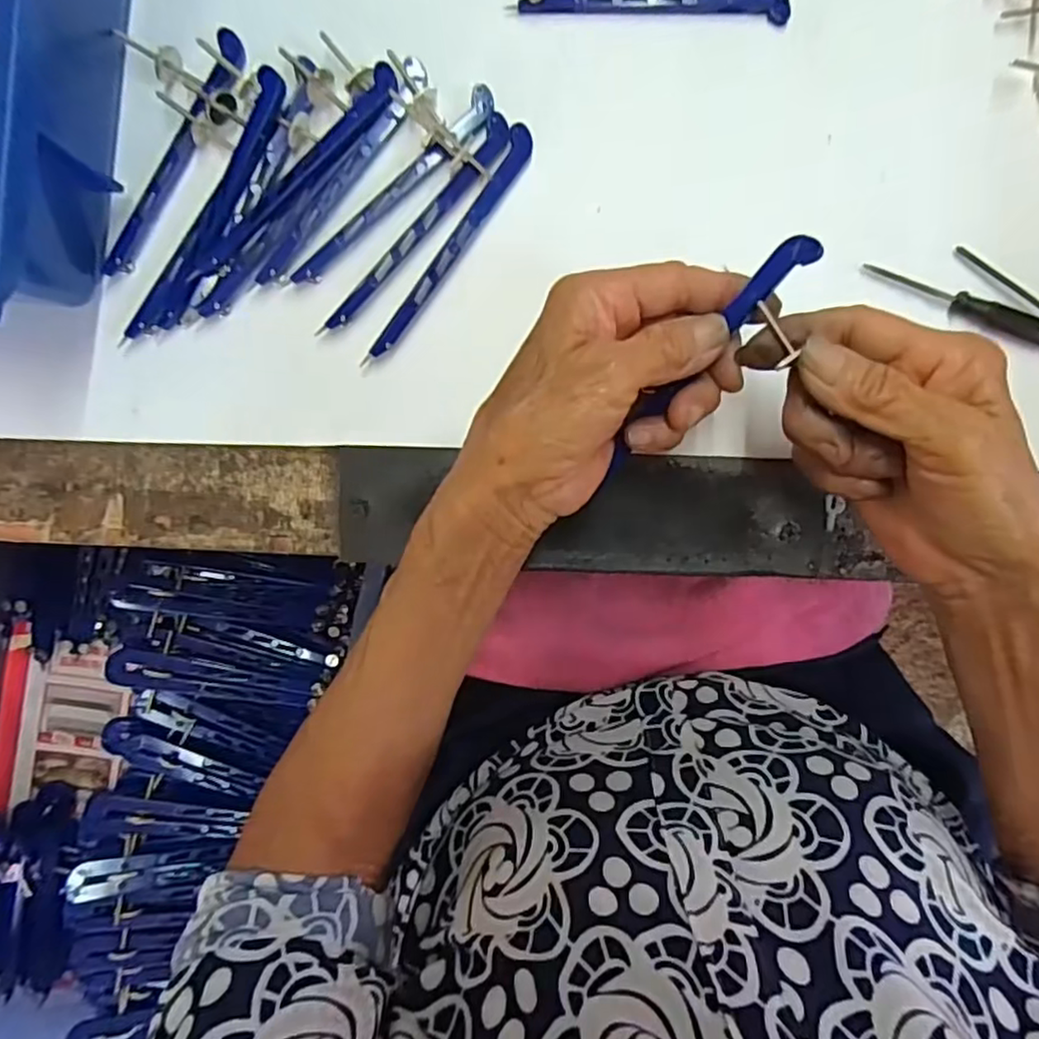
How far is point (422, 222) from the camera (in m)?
0.292
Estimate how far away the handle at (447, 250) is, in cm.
29.6
